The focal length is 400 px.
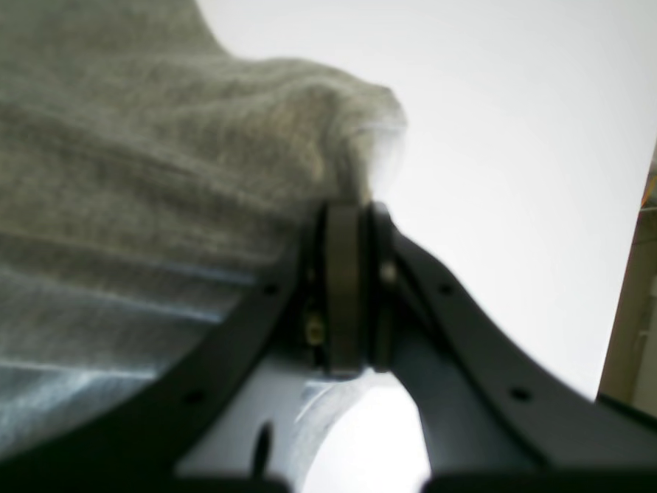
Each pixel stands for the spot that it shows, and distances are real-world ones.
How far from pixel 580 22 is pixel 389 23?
0.480 feet

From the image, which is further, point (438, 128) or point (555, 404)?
point (438, 128)

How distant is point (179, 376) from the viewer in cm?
6.4

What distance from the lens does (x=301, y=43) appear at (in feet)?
0.692

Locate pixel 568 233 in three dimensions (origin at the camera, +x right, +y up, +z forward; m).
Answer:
(0.164, 0.009, 0.262)

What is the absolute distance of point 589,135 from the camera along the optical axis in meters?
0.267

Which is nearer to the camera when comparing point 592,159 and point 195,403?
point 195,403

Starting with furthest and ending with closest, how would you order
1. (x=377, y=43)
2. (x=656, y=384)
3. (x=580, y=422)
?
1. (x=656, y=384)
2. (x=377, y=43)
3. (x=580, y=422)

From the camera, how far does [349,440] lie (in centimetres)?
23.0

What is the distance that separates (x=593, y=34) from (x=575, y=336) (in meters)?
0.210

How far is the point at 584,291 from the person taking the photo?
0.877 feet

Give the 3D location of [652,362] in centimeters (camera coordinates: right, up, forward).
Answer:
(95.9, -34.2, 111.4)

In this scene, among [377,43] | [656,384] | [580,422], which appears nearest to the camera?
[580,422]

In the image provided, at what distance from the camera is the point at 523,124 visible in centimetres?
25.1

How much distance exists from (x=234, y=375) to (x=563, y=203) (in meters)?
0.267

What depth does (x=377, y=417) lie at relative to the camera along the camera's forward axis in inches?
9.22

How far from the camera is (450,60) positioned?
235mm

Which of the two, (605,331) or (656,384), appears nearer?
(605,331)

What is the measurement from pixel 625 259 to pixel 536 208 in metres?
0.091

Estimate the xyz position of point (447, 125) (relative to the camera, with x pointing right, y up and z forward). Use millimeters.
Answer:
(71, 71, 235)

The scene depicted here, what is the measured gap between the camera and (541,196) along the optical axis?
255 millimetres

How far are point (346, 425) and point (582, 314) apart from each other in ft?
0.587

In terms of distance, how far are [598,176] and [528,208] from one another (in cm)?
6.7
